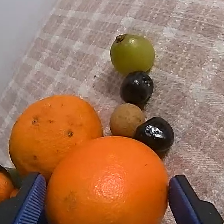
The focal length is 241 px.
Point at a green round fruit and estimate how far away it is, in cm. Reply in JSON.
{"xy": [132, 53], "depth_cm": 17.3}
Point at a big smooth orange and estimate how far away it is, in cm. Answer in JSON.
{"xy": [107, 196], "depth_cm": 10.1}
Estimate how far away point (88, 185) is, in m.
0.10
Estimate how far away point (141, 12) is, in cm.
21.1
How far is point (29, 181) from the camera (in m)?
0.11
